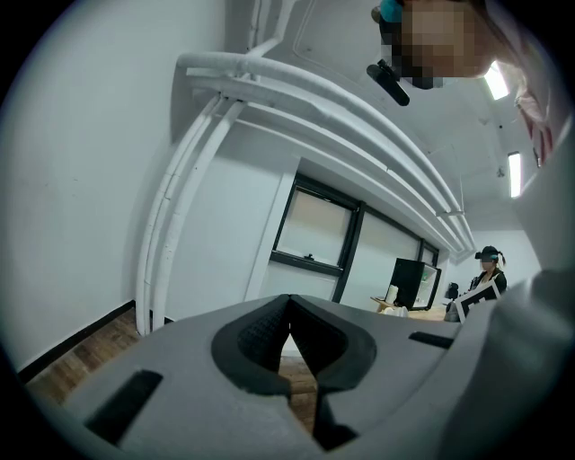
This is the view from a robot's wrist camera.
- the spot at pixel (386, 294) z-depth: 114 centimetres
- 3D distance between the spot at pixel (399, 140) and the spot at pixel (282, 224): 124 centimetres
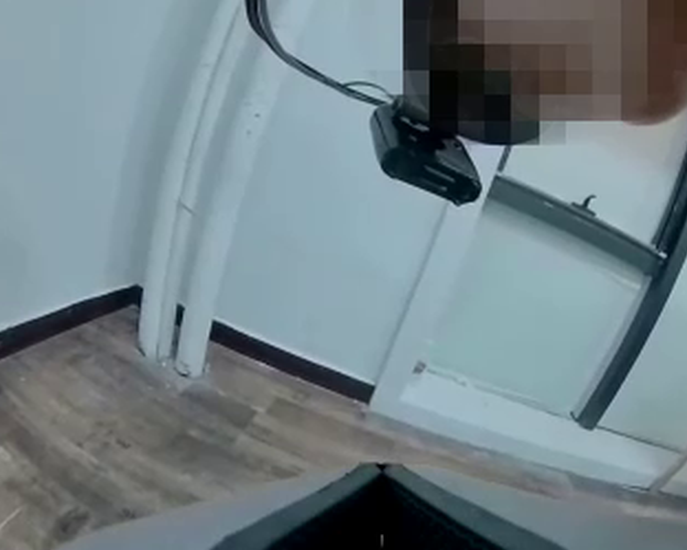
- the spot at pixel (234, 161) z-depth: 81 centimetres
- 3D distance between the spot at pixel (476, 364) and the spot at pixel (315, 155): 105 centimetres
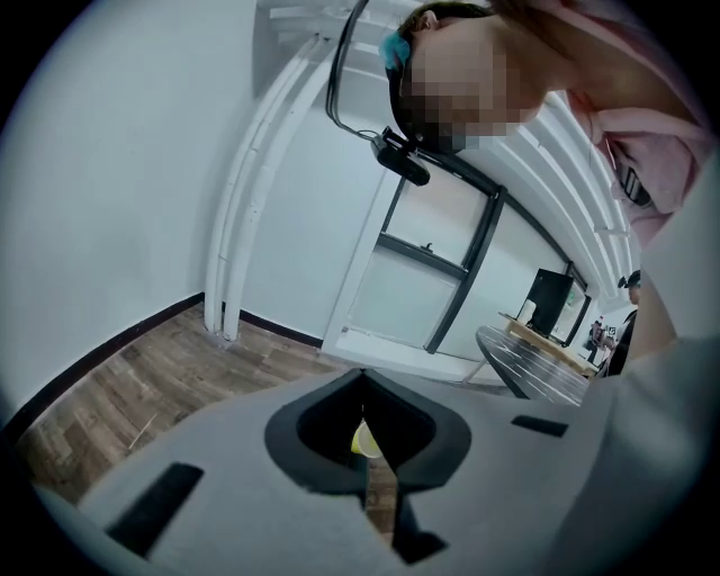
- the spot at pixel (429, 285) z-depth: 140 centimetres
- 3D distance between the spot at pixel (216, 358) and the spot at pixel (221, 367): 7 centimetres
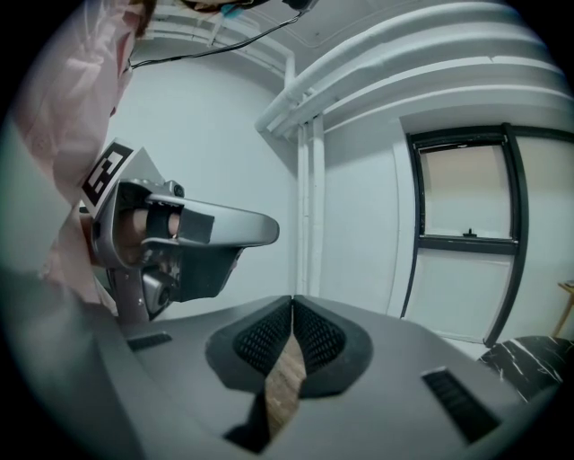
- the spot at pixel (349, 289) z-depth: 105 centimetres
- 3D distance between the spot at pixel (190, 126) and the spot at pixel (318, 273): 164 centimetres
